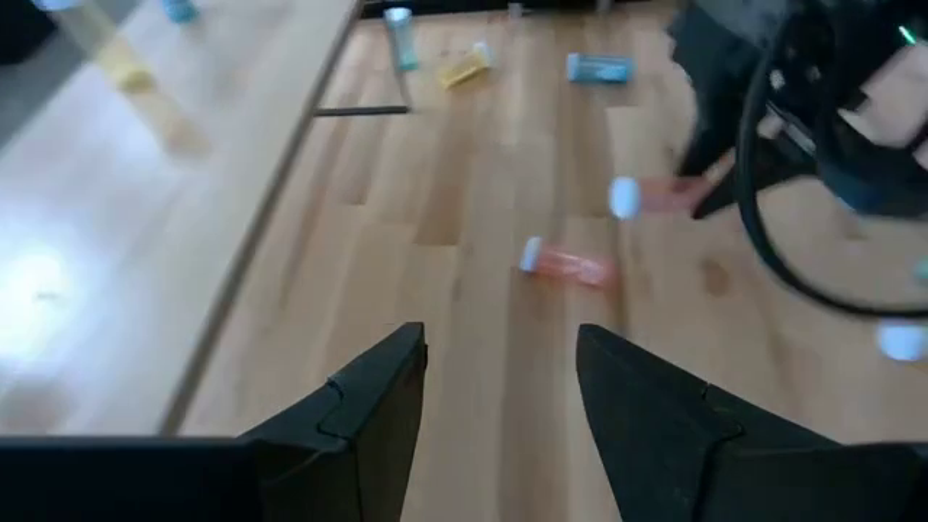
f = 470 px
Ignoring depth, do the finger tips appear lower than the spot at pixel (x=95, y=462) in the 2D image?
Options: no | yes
no
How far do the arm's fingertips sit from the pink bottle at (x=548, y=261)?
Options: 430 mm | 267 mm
267 mm
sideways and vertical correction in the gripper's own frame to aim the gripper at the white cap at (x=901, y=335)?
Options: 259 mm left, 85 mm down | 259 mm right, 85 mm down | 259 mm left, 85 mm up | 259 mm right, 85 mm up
259 mm right, 85 mm down
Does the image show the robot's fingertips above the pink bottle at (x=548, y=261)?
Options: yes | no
no
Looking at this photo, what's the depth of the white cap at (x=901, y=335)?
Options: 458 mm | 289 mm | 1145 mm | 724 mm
289 mm
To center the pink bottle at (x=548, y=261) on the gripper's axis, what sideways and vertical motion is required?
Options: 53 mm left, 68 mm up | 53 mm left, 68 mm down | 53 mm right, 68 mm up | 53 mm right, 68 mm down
53 mm right, 68 mm down
